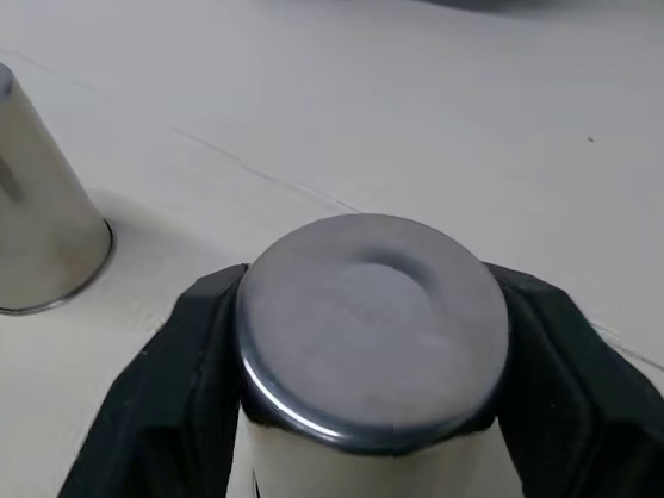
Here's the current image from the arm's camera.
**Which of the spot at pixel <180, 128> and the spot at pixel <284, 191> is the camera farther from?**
the spot at pixel <180, 128>

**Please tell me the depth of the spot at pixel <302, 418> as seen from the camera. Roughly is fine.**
about 6 cm

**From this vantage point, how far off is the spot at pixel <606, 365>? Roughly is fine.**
about 6 cm

